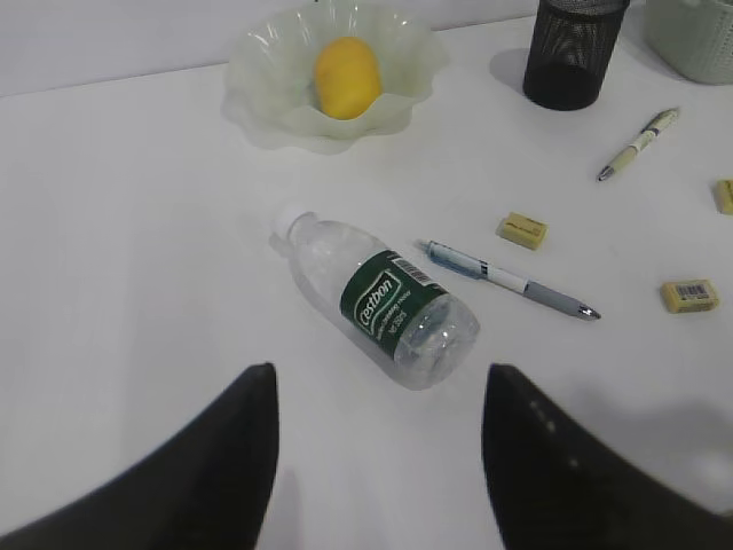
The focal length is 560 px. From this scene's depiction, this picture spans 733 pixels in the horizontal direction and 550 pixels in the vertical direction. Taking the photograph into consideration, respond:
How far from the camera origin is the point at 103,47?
607 mm

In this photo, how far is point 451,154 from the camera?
0.537 m

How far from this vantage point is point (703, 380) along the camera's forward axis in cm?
37.8

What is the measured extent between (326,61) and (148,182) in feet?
0.676

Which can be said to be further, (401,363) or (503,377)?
(401,363)

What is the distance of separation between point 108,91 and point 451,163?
0.386 meters

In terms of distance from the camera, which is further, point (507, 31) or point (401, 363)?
point (507, 31)

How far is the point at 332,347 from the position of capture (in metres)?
0.401

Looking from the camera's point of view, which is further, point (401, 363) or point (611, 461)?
point (401, 363)

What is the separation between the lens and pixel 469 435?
357 mm

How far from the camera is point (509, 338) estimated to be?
40.2cm

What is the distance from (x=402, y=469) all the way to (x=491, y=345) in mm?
109

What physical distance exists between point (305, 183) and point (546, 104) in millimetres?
263

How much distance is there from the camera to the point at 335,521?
1.068 feet

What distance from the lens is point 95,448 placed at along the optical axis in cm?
35.9

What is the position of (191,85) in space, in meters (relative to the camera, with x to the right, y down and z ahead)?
(-0.193, -0.186, 0.624)

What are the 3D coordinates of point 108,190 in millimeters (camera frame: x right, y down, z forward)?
(-236, -58, 516)
